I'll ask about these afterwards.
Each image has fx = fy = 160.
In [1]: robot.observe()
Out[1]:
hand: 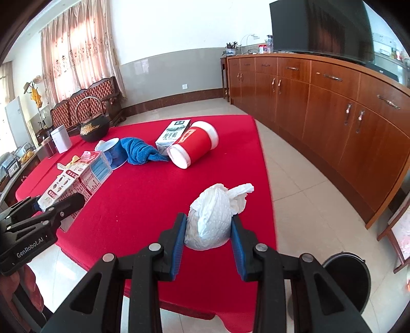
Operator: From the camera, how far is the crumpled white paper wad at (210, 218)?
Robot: ~10.1 cm
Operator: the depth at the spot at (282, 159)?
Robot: ~105.6 cm
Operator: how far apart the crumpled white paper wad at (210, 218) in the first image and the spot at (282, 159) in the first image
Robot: ~111.8 cm
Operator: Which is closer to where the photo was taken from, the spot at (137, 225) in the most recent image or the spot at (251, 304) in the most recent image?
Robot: the spot at (251, 304) in the most recent image
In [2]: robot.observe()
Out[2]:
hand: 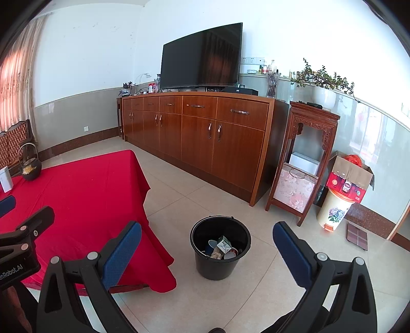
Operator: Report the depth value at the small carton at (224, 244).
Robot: ~60.5 cm
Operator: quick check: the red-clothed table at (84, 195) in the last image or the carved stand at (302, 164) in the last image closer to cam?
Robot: the red-clothed table
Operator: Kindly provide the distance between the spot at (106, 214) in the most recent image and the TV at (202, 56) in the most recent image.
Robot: ~161.3 cm
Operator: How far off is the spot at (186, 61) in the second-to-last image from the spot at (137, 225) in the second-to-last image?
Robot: ~274.5 cm
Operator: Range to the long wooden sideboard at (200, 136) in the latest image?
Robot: ~126.7 cm
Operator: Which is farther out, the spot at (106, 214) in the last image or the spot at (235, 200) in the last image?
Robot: the spot at (235, 200) in the last image
